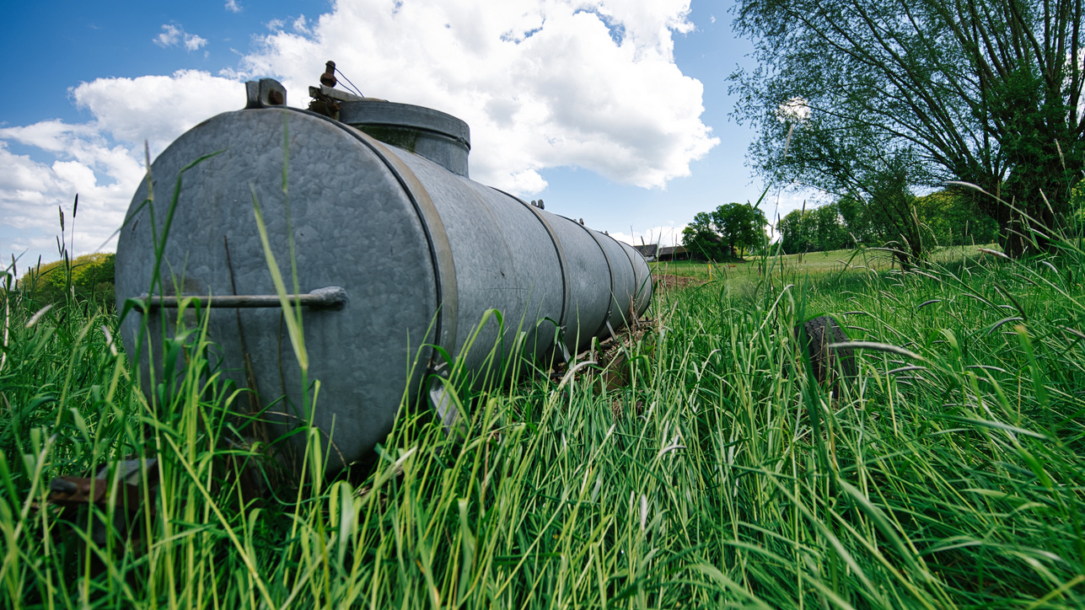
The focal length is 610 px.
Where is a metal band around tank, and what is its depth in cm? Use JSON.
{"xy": [432, 234], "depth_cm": 212.9}
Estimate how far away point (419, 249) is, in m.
2.109
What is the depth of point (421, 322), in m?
2.112
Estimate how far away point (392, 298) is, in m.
2.119
